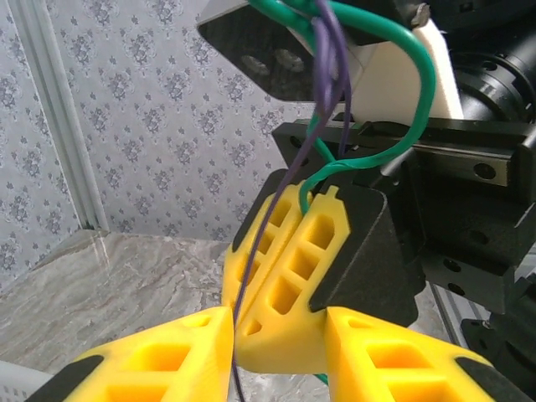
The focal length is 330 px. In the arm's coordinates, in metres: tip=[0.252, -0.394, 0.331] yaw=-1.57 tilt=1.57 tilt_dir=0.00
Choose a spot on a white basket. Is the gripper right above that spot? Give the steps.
White basket: at (21, 381)
Where the gripper would land: (277, 340)
Gap right in the image ≈ -0.236 m
Gap up in the image ≈ 0.125 m (measured in the arm's xy plane; from this camera angle, the point appears below the landing spot)
Image right, in the arm's axes = (cos(yaw), sin(yaw)) = (cos(-1.57), sin(-1.57)) = (0.001, -1.000)
Image up, in the arm's axes = (-sin(yaw), cos(yaw)) = (1.000, 0.001)
Move = gap right * image right + gap up * image up = -0.236 * (0.001, -1.000) + 0.125 * (1.000, 0.001) = (0.125, 0.236) m
Goal = tip + move = (0.252, -0.394) + (0.125, 0.236) = (0.377, -0.158) m
Distance to move = sqrt(0.125^2 + 0.236^2) = 0.267 m
Lined up (within 0.02 m)? 0.267 >= 0.02, so no
